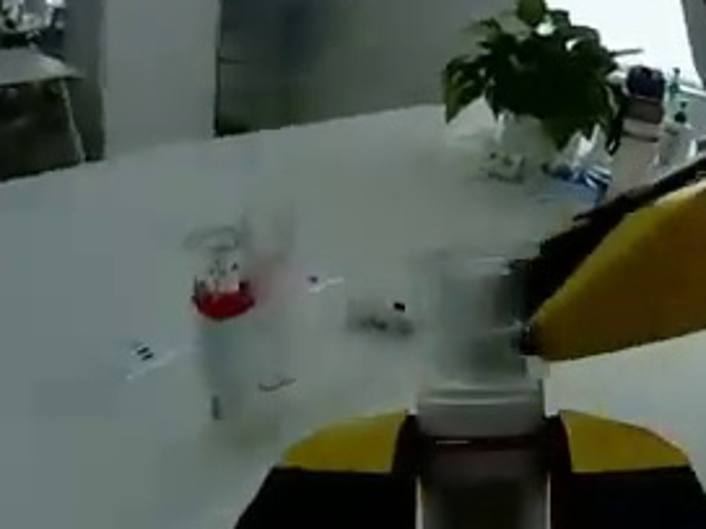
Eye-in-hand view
Looking at this photo, what's the depth of the red-collared bottle located at (227, 333) (metres)? Number only.
0.36
Between the spot at pixel (388, 120) and the spot at pixel (89, 138), which is further from where the shot was taken?
spot at pixel (89, 138)
How far is the spot at pixel (320, 128) from where the picture was taken (metres)? Number only.
1.30
Let me know the depth of the spot at pixel (268, 81). (in metres) Number only.
3.41
How much distance separates the camera from the spot at pixel (250, 234) (metres)? Number only.
0.36
please estimate depth for the spot at pixel (76, 1)
(in metres) Number only.
2.39
distance from camera to the spot at pixel (362, 81) (metres)? Number only.
2.96
